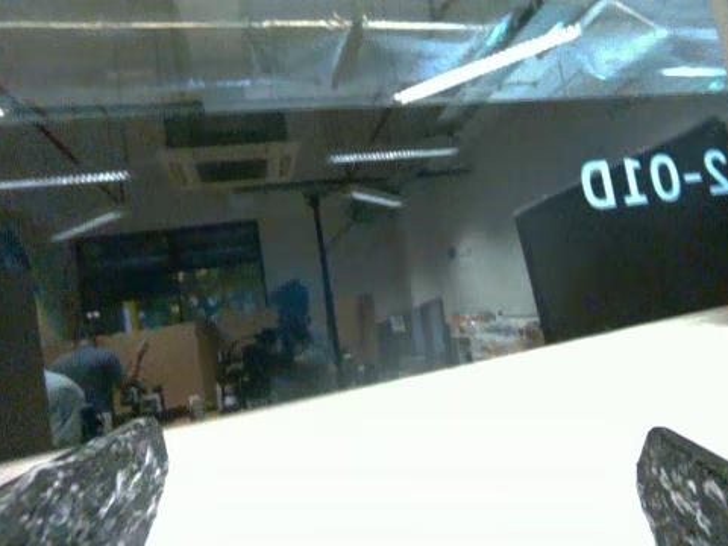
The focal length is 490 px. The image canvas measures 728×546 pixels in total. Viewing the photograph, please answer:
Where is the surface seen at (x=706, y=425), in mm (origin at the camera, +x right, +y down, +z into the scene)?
(578, 258, 773)

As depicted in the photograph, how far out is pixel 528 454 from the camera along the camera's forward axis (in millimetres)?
714

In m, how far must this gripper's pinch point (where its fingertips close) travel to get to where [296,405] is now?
0.605

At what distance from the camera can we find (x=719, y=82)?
3.038 ft

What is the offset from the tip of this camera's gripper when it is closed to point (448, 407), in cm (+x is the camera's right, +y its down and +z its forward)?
(11.4, 16.0, 60.8)

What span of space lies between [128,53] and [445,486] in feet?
2.799

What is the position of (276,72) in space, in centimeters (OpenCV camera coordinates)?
(-15.0, -35.1, 87.6)

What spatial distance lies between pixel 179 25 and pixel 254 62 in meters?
0.134

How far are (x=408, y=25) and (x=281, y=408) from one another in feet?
2.238

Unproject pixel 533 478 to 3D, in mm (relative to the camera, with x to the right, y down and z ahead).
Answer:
(252, 307, 710)

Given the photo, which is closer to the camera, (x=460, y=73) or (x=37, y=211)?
(x=37, y=211)

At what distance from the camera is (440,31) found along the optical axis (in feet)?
2.867

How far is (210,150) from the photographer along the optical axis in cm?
83.6

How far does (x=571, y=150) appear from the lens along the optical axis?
0.862 meters

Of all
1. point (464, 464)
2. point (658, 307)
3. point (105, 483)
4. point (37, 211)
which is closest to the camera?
point (105, 483)

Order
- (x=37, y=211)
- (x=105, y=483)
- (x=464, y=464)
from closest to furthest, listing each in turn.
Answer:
(x=105, y=483)
(x=464, y=464)
(x=37, y=211)

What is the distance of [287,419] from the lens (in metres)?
0.666

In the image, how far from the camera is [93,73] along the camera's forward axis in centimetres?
84.4

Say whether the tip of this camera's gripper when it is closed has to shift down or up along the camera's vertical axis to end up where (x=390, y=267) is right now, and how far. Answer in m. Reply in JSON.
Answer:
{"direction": "up", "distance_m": 0.043}

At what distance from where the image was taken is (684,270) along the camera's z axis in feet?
2.836

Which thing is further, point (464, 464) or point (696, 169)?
point (696, 169)

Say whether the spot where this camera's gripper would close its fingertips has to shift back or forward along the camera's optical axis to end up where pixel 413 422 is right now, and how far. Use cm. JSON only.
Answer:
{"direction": "forward", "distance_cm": 59.7}

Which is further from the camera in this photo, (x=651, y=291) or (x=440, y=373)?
(x=651, y=291)

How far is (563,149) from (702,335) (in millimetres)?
407

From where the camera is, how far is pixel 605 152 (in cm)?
86.8

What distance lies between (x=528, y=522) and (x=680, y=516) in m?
0.729
